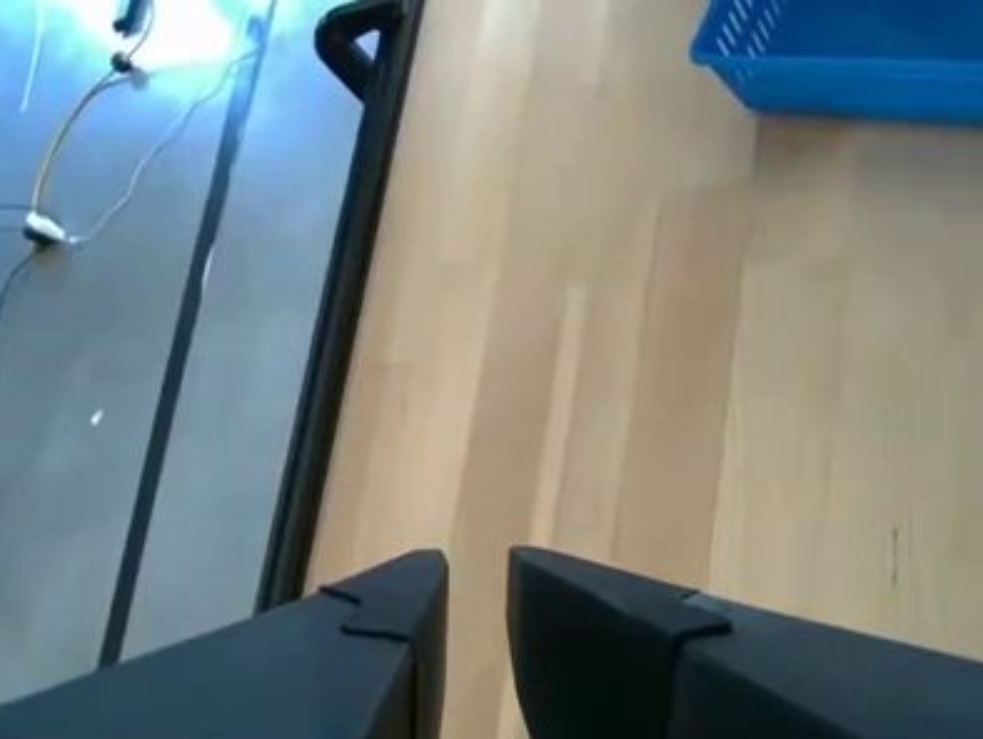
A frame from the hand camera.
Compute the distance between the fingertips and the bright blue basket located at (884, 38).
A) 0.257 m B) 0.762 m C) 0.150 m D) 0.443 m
D

